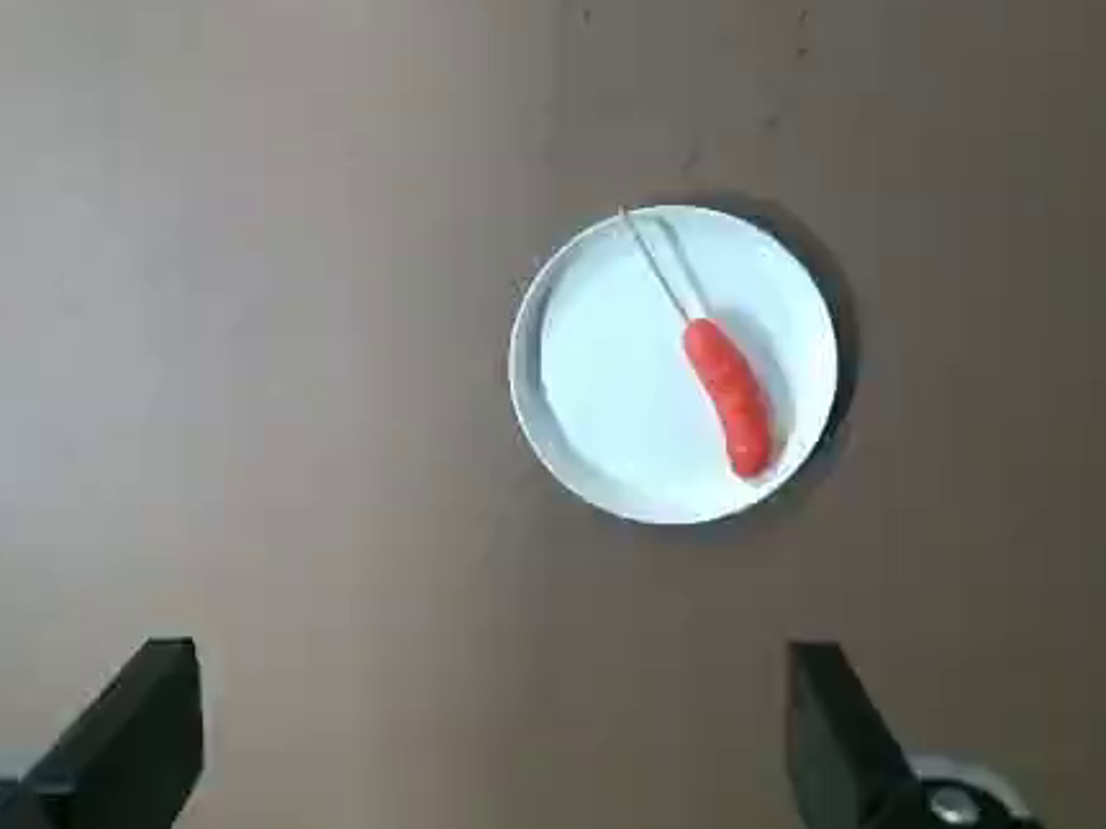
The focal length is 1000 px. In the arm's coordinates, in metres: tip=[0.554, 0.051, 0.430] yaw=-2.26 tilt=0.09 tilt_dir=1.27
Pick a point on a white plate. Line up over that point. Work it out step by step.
White plate: at (604, 414)
Spot straight below the gripper: (603, 289)
Offset right in the image ≈ 0.001 m
Offset up in the image ≈ -0.074 m
Image right, in the arm's axes = (cos(yaw), sin(yaw)) = (cos(-2.26), sin(-2.26)) = (-0.636, -0.772)
Image up, in the arm's axes = (-sin(yaw), cos(yaw)) = (0.772, -0.636)
Move = offset right * image right + offset up * image up = 0.001 * (-0.636, -0.772) + (-0.074) * (0.772, -0.636) = (-0.058, 0.046) m
New position = tip + move = (0.554, 0.051) + (-0.058, 0.046) = (0.496, 0.097) m
Length of the move = sqrt((-0.058)^2 + 0.046^2) = 0.074 m
Lined up to begin with (within 0.02 m)? 0.074 >= 0.02, so no
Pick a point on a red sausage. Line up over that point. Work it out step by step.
Red sausage: at (730, 399)
Spot straight below the gripper: (603, 289)
Offset right in the image ≈ 0.071 m
Offset up in the image ≈ -0.058 m
Image right, in the arm's axes = (cos(yaw), sin(yaw)) = (cos(-2.26), sin(-2.26)) = (-0.636, -0.772)
Image up, in the arm's axes = (-sin(yaw), cos(yaw)) = (0.772, -0.636)
Move = offset right * image right + offset up * image up = 0.071 * (-0.636, -0.772) + (-0.058) * (0.772, -0.636) = (-0.090, -0.018) m
New position = tip + move = (0.554, 0.051) + (-0.090, -0.018) = (0.464, 0.033) m
Length of the move = sqrt((-0.090)^2 + (-0.018)^2) = 0.092 m
Lined up to begin with (within 0.02 m)? 0.092 >= 0.02, so no
